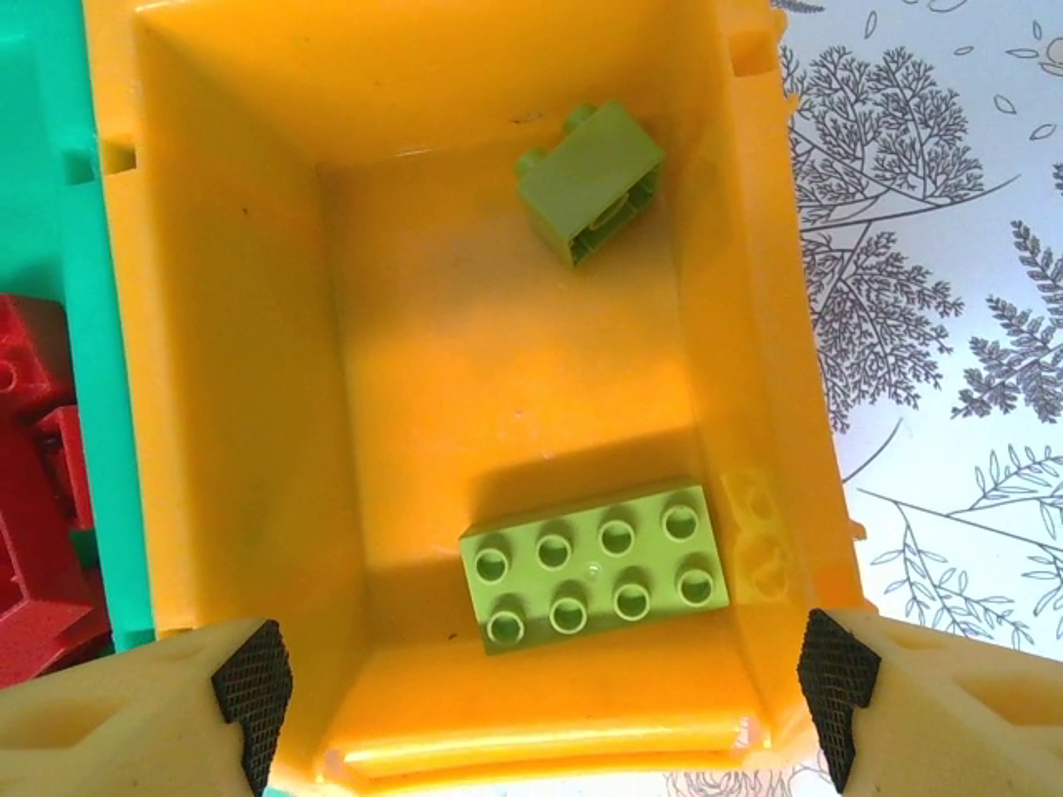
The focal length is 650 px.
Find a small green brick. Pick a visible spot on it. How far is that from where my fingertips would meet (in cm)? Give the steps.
Where the fingertips would meet: at (544, 644), depth ≈ 9.3 cm
Small green brick: at (625, 560), depth ≈ 16.1 cm
Forward = object depth − fingertip depth = 16.1 − 9.3 = 6.8 cm
Right of the fingertips ≈ 2.1 cm
Down from the fingertips ≈ 0.5 cm
Distance = √(forward² + right² + down²) = √(6.8² + 2.1² + 0.5²) = 7.1 cm
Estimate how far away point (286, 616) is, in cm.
13.9
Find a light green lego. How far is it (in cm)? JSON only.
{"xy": [585, 190], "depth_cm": 15.2}
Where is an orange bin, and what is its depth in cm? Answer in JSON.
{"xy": [371, 369], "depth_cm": 18.8}
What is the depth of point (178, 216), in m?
0.120
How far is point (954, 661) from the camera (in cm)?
7.2
